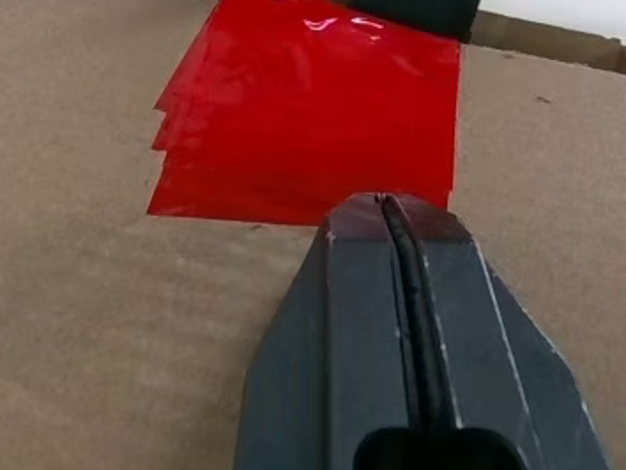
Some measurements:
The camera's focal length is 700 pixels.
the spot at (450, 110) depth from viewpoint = 12.0 cm
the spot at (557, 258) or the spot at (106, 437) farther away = The spot at (557, 258)
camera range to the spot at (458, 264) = 7.3 cm
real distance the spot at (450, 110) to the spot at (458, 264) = 5.3 cm
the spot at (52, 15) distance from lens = 12.8 cm
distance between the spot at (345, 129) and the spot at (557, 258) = 3.9 cm
